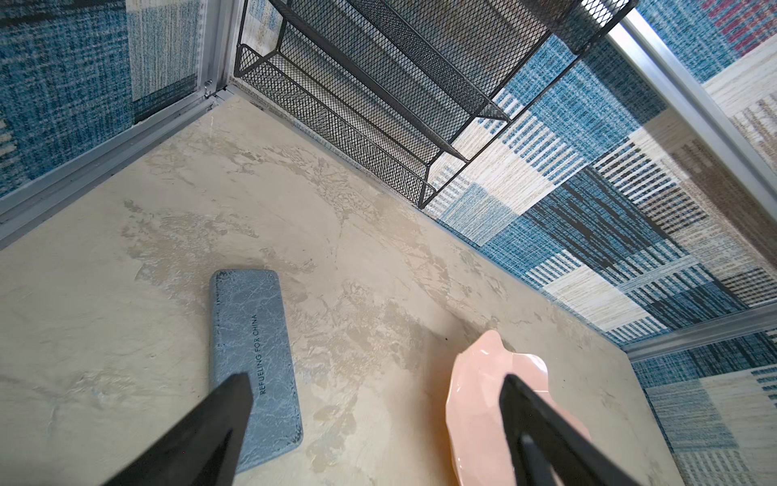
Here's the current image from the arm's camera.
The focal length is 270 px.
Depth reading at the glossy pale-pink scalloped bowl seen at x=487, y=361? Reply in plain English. Looks like 37.3 cm.
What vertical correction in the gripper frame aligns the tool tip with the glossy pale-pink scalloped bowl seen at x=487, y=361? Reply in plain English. The gripper should go 22.5 cm down.
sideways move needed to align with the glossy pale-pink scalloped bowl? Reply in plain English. Approximately 15.9 cm to the right.
